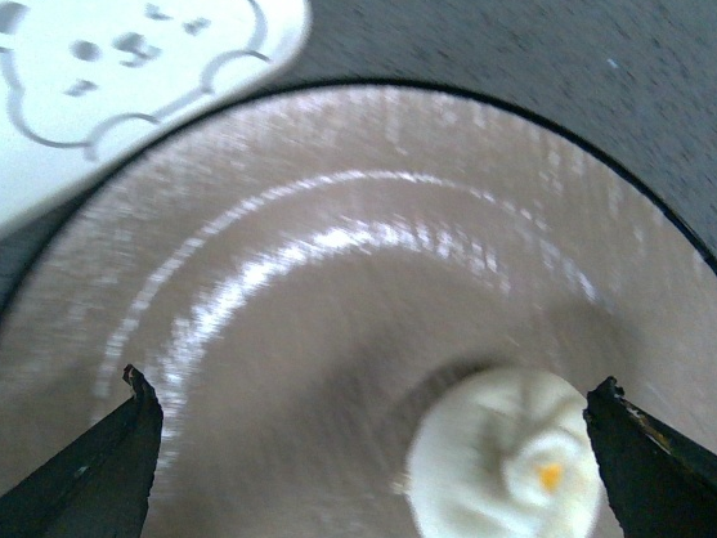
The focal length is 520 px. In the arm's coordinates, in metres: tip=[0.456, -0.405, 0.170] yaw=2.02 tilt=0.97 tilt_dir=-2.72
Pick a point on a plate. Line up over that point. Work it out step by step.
Plate: at (325, 252)
Where the gripper would land: (339, 452)
Gap right in the image ≈ -0.006 m
Gap up in the image ≈ 0.061 m
Image right, in the arm's axes = (cos(yaw), sin(yaw)) = (cos(2.02), sin(2.02)) = (-0.434, 0.901)
Image up, in the arm's axes = (-sin(yaw), cos(yaw)) = (-0.901, -0.434)
Move = gap right × image right + gap up × image up = -0.006 × (-0.434, 0.901) + 0.061 × (-0.901, -0.434) = (-0.052, -0.032) m
Goal = tip + move = (0.456, -0.405) + (-0.052, -0.032) = (0.404, -0.437) m
Length of the move = √((-0.052)² + (-0.032)²) = 0.061 m
Lined up before moving (within 0.02 m)? 0.061 ≥ 0.02, so no
